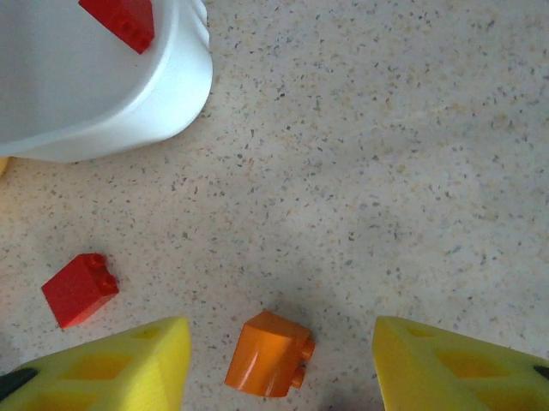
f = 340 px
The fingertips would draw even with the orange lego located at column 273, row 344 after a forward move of 5 cm.
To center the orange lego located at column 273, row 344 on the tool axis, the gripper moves 0 cm left and 6 cm down.
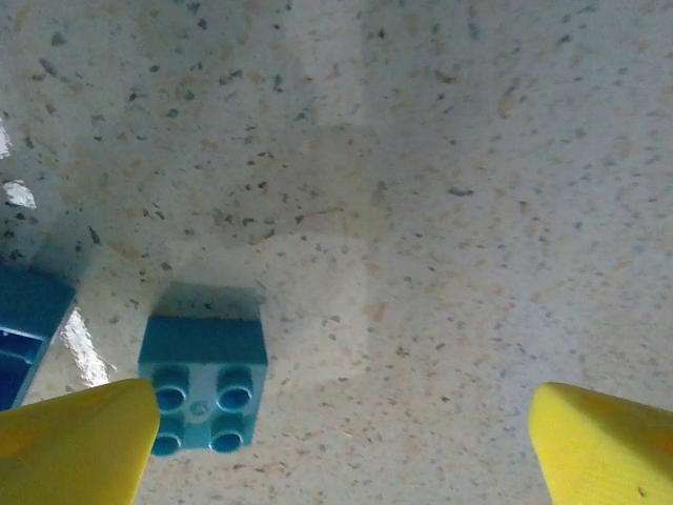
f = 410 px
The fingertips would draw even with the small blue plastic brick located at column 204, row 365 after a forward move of 1 cm.
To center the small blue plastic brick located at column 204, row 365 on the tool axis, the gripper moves 3 cm left and 0 cm up.
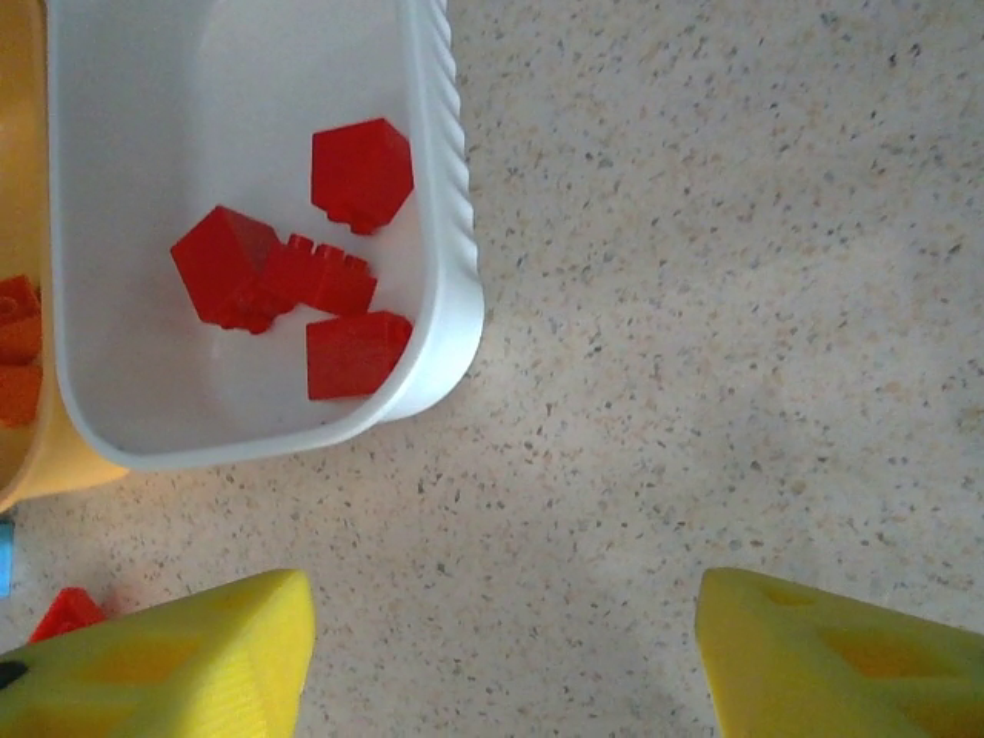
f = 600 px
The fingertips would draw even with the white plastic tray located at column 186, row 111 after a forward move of 25 cm.
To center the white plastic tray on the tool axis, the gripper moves 15 cm left and 6 cm up.
